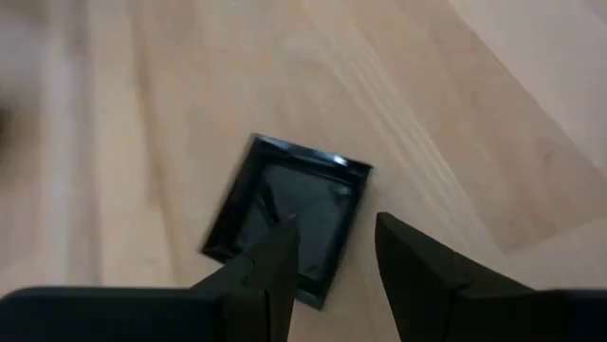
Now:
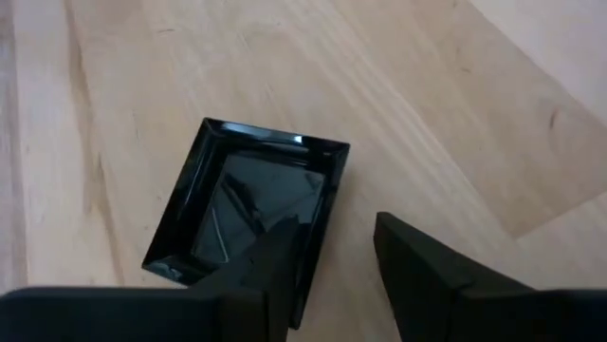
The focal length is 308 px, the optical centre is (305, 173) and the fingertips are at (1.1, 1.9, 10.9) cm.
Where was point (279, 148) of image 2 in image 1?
[313, 164]
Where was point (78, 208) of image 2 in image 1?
[142, 197]
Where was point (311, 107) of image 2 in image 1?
[342, 130]
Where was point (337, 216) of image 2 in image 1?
[359, 225]
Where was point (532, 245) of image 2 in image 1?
[522, 261]
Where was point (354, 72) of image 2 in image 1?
[381, 102]
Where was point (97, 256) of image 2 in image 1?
[157, 241]
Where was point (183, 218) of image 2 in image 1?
[232, 215]
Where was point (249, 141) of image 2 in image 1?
[290, 155]
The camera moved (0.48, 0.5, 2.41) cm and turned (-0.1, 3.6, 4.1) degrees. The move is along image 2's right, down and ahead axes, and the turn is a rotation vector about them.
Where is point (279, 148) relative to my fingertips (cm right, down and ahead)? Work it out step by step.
In image 1: (313, 164)
Lens distortion: small
Without the rotation = (313, 164) rotated by (0.1, -3.6, -4.1) degrees = (293, 164)
Parallax in y = 164 − 148 = 16 px
Pixels from centre = 164 − 173 = -9 px
Depth = (focal length × move down − pixels from centre × move ahead) ÷ parallax = (308 × 0.5 − (-9) × 2.41) ÷ 16 = (154 − (-21.69)) ÷ 16 = 175.69 ÷ 16 = 11.0 cm
Right of the camera = (x − centre x) × depth ÷ focal length = (279 − 305) × 11.0 ÷ 308 = -0.9 cm
Down from the camera = (y − centre y) × depth ÷ focal length = (148 − 173) × 11.0 ÷ 308 = -0.9 cm
Offset = (right, down, depth) − fingertips = (-0.9, -0.9, 11.0) − (1.1, 1.9, 10.9) = (-2.0, -2.8, 0.1) cm
If I closed now, would that point be between the fingertips? no
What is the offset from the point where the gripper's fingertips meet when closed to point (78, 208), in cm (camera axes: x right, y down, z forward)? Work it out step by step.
In image 1: (142, 197)
Lens distortion: small
Without the rotation = (142, 197) rotated by (0.1, -3.6, -4.1) degrees = (119, 210)
Parallax in x = 119 − 78 = 41 px
Pixels from centre = 119 − 305 = -186 px
Depth = (focal length × move right − pixels from centre × move ahead) ÷ parallax = (308 × 0.48 − (-186) × 2.41) ÷ 41 = (147.84 − (-448.26)) ÷ 41 = 596.1 ÷ 41 = 14.5 cm
Right of the camera = (x − centre x) × depth ÷ focal length = (78 − 305) × 14.5 ÷ 308 = -10.7 cm
Down from the camera = (y − centre y) × depth ÷ focal length = (208 − 173) × 14.5 ÷ 308 = 1.6 cm
Offset = (right, down, depth) − fingertips = (-10.7, 1.6, 14.5) − (1.1, 1.9, 10.9) = (-11.8, -0.3, 3.6) cm
If I closed now, would that point be between the fingertips? no
